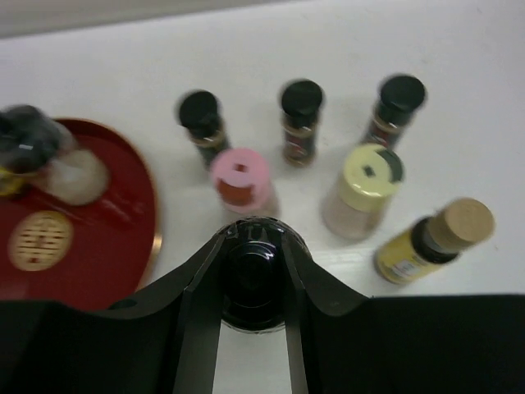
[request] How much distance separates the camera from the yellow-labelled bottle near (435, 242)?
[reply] The yellow-labelled bottle near (435, 242) sits about 20.8 cm away.
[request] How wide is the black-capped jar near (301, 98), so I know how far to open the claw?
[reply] 3.4 cm wide.
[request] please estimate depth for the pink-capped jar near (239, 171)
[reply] It's 26.1 cm away.
